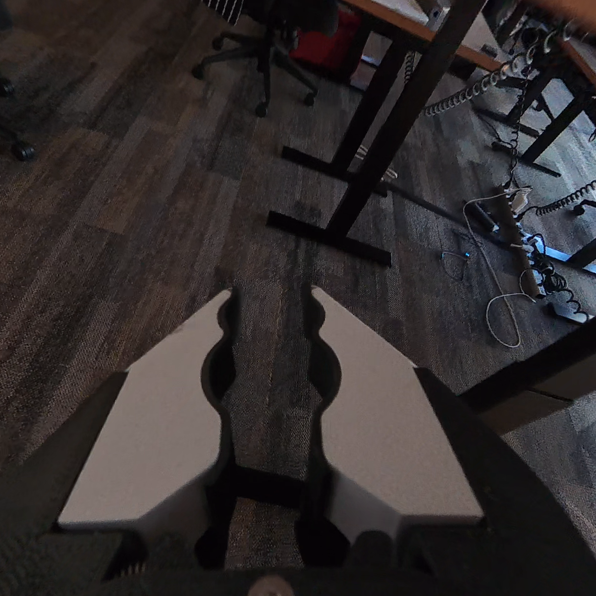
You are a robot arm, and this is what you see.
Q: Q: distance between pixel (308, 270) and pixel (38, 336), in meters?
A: 0.94
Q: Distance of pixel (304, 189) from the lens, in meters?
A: 1.89
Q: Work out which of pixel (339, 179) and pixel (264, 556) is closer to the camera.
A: pixel (264, 556)
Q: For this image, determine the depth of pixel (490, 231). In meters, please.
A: 2.23
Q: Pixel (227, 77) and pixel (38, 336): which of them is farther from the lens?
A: pixel (227, 77)
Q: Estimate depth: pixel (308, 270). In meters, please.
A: 1.58
